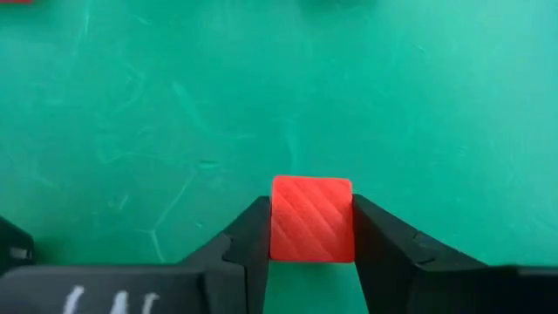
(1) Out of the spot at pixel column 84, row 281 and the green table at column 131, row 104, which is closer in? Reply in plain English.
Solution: Of the spot at pixel column 84, row 281 and the green table at column 131, row 104, the one in front from the camera's view is the spot at pixel column 84, row 281.
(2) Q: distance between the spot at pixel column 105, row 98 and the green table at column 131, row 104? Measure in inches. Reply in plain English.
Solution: The real-world distance between the spot at pixel column 105, row 98 and the green table at column 131, row 104 is approximately 0.5in.
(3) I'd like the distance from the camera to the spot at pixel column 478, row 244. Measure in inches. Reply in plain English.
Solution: The distance between the lens and the spot at pixel column 478, row 244 is 5.0in.
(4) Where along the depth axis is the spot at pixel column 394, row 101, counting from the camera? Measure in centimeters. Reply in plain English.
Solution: The camera is separated from the spot at pixel column 394, row 101 by 14.8cm.
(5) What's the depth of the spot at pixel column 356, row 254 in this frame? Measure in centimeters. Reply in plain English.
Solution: The camera is separated from the spot at pixel column 356, row 254 by 9.2cm.
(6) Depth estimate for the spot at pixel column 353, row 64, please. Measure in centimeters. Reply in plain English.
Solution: Seen from the camera, the spot at pixel column 353, row 64 lies at a depth of 15.3cm.
